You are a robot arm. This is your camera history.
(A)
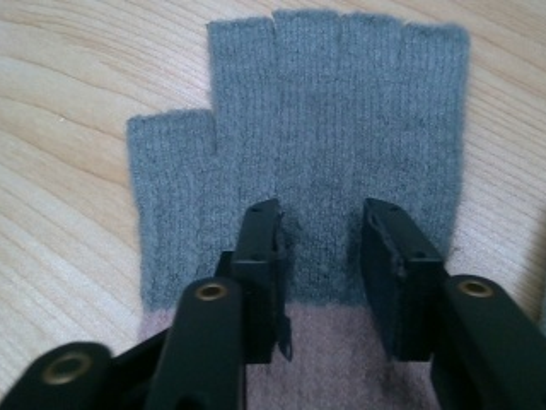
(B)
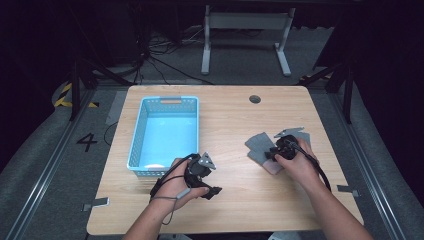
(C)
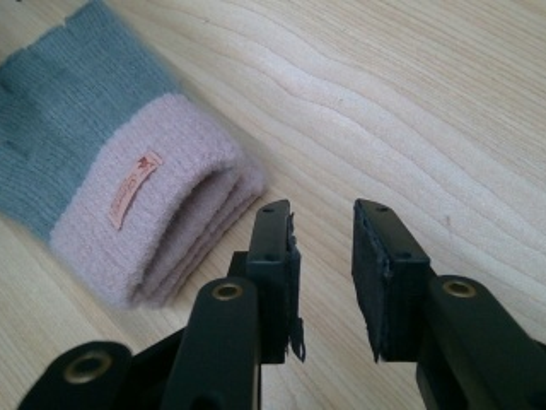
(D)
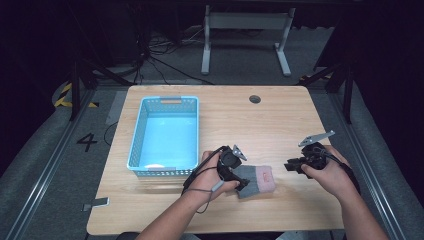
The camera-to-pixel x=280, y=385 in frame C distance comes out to 0.151 m.
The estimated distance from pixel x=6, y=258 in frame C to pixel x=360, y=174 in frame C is 0.179 m.
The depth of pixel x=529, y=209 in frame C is 0.151 m.
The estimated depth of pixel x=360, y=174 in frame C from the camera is 0.168 m.
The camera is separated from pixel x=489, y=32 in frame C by 0.175 m.
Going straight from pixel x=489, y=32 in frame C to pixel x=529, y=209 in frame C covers 0.089 m.
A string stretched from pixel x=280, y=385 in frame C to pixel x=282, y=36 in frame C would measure 0.169 m.
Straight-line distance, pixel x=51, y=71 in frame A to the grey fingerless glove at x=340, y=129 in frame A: 0.112 m.
